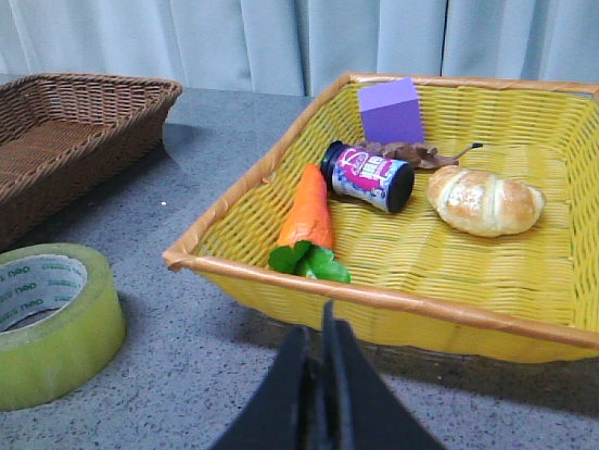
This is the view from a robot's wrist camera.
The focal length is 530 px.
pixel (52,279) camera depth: 0.396 metres
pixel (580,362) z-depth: 0.338 metres
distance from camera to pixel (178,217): 0.516 metres
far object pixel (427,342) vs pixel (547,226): Pixel (547,226)
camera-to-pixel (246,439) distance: 0.074 metres
